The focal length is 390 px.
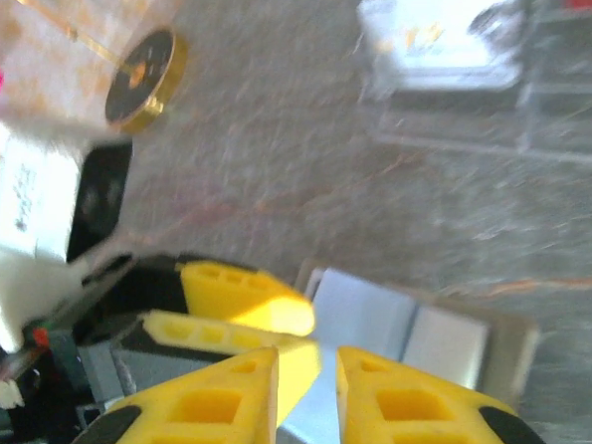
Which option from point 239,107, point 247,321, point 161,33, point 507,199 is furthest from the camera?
point 161,33

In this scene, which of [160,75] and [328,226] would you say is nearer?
[328,226]

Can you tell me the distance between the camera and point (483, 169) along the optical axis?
0.726 ft

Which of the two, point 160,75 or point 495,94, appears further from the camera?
point 160,75

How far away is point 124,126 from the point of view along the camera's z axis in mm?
505

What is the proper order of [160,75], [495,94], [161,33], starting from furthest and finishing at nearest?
[161,33] > [160,75] > [495,94]

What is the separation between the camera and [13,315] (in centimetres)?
13.9

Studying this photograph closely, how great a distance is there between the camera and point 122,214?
1.523 ft

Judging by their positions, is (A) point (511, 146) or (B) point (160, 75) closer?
(A) point (511, 146)

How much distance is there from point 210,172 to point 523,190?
0.276 metres

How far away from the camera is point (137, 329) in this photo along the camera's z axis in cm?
13.1

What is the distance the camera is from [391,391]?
0.070 metres

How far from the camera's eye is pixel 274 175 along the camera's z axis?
327 mm

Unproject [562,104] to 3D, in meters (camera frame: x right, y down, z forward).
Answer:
(0.144, -0.064, 0.204)

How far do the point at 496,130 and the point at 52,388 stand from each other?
0.800 ft

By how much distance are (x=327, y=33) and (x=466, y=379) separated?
299 millimetres

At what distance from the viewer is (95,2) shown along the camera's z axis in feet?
1.903

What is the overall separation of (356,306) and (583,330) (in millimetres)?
109

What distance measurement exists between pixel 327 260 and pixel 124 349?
0.165 metres

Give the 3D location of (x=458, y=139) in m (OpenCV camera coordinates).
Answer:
(0.100, -0.051, 0.235)

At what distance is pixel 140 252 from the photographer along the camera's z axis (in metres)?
0.413

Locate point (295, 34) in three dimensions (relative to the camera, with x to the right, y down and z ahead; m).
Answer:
(-0.001, -0.182, 0.375)

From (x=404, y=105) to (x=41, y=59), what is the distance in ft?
1.761
